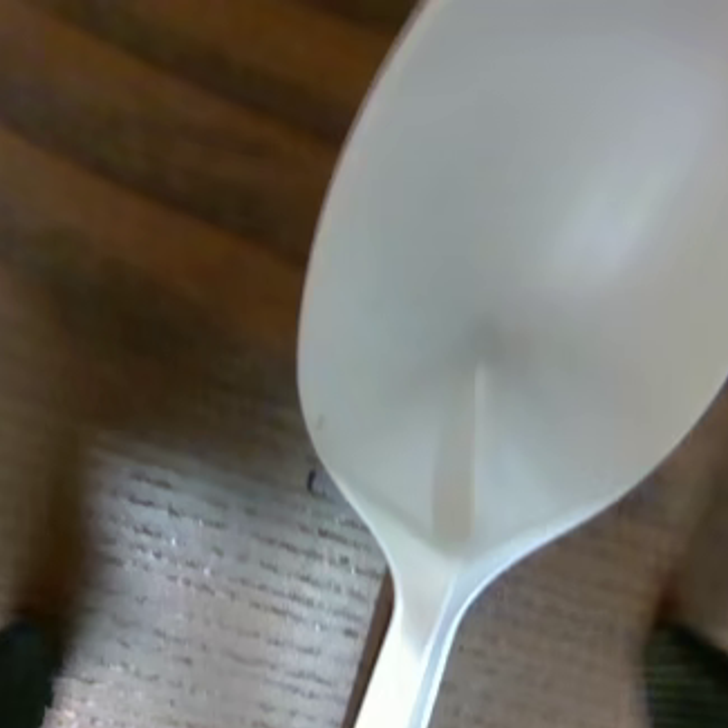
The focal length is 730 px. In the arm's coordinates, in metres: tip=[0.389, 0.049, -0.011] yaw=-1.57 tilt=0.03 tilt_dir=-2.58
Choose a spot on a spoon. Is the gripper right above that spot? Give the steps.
Spoon: pixel (563, 211)
Spot straight below the gripper: (330, 648)
Error right in the picture: about 0.021 m
Error up in the picture: about 0.060 m
Picture right, in the arm's axes = (cos(yaw), sin(yaw)) = (cos(-1.57), sin(-1.57)) = (0.001, -1.000)
Picture up, in the arm's axes = (-sin(yaw), cos(yaw)) = (1.000, 0.001)
Move = error right * picture right + error up * picture up = 0.021 * (0.001, -1.000) + 0.060 * (1.000, 0.001) = (0.060, -0.021) m
New position = tip + move = (0.389, 0.049) + (0.060, -0.021) = (0.449, 0.028) m
Distance to move = sqrt(0.060^2 + (-0.021)^2) = 0.064 m
Lined up (within 0.02 m)? 0.064 >= 0.02, so no
